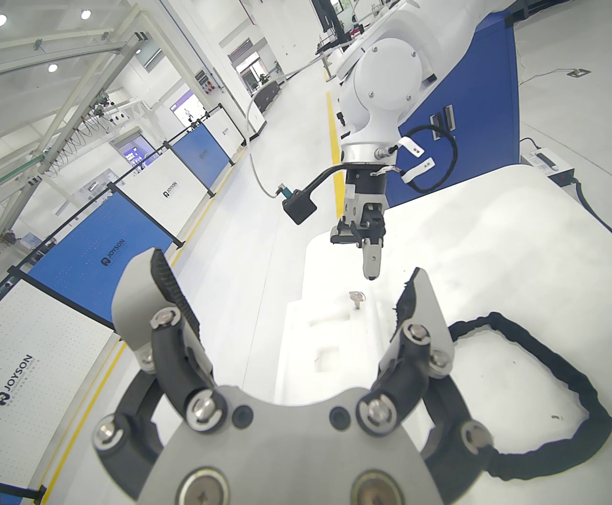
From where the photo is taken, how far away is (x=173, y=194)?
358.3 centimetres

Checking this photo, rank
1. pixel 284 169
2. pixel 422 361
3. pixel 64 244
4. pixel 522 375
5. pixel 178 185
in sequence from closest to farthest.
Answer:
pixel 422 361 → pixel 522 375 → pixel 64 244 → pixel 284 169 → pixel 178 185

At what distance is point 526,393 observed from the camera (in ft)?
0.888

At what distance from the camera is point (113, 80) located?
4661 millimetres

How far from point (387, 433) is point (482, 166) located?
1.441 m

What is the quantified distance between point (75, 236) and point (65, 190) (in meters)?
3.688

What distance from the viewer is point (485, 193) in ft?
1.685

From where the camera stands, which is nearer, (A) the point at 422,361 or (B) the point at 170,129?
(A) the point at 422,361

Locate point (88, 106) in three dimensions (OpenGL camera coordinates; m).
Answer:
(-4.590, 3.358, -4.741)

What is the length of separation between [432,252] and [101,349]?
3.070m

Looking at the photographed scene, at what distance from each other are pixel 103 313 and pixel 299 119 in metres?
4.722

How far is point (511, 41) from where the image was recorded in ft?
2.375

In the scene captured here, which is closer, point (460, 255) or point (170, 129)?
point (460, 255)

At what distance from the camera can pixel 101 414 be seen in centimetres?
173.7

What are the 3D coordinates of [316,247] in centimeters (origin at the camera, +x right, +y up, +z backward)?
(7.5, 3.0, -71.5)

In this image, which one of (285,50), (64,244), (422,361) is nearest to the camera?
(422,361)

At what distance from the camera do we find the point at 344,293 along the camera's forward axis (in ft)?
1.617

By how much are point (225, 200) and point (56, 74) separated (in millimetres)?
4570

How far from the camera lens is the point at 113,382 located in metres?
1.961

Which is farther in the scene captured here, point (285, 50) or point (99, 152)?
point (285, 50)

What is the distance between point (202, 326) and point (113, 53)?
19.920 feet

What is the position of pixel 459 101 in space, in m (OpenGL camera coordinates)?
(0.685, 0.635, -0.886)

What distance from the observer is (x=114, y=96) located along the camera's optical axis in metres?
5.147
